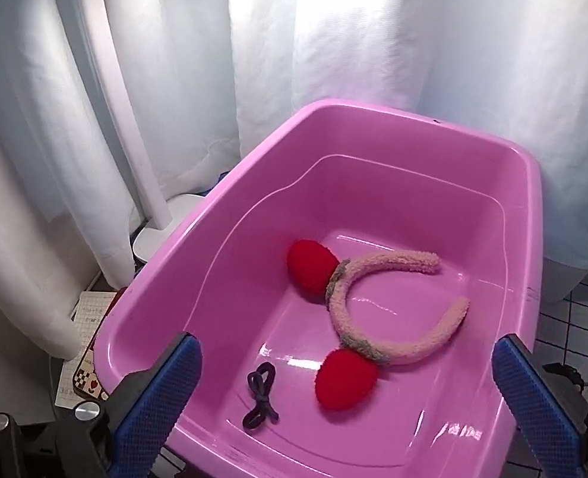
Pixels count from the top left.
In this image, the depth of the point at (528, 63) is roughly 10.7 inches.
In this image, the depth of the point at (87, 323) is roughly 17.4 inches.
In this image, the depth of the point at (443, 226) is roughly 15.9 inches.
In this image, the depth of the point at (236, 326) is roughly 14.0 inches.
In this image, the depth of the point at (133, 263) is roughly 19.0 inches.
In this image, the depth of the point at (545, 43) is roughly 9.3 inches.
